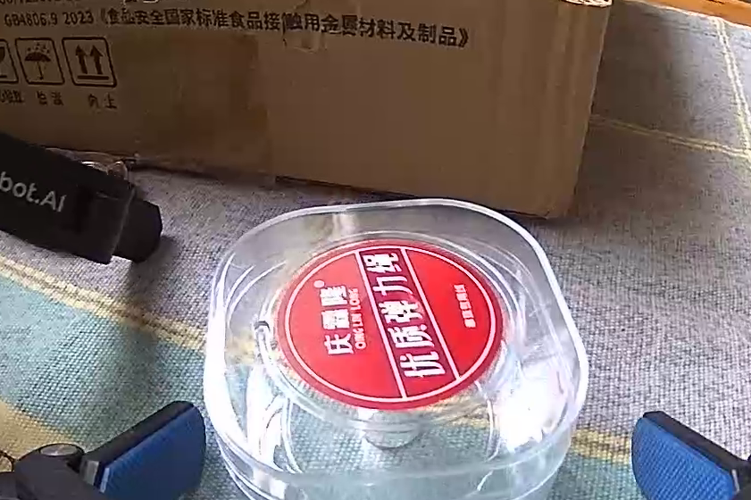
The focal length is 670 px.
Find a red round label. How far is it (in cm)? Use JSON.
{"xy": [394, 370], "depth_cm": 11.3}
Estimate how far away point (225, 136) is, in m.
0.214
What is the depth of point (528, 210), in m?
0.210
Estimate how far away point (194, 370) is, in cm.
16.9
